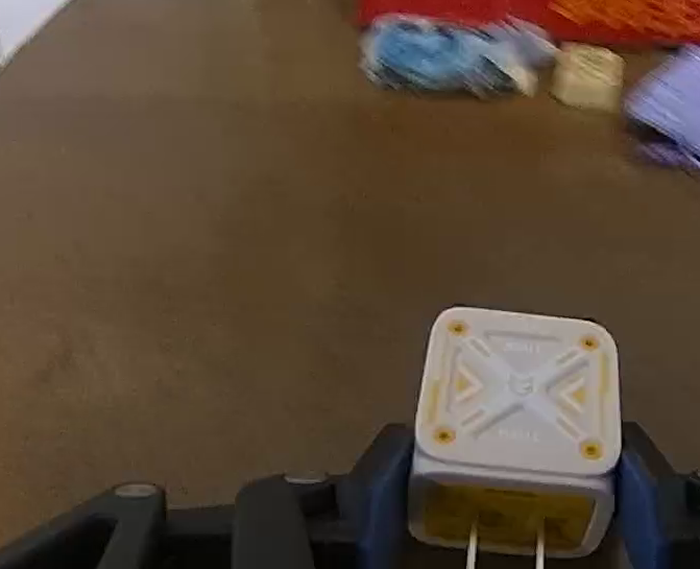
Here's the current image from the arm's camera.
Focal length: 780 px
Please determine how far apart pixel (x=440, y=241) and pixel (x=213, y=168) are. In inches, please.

~3.4 in

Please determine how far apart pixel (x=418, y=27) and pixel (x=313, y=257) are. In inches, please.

~5.2 in

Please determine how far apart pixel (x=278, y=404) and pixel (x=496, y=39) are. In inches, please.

~7.2 in

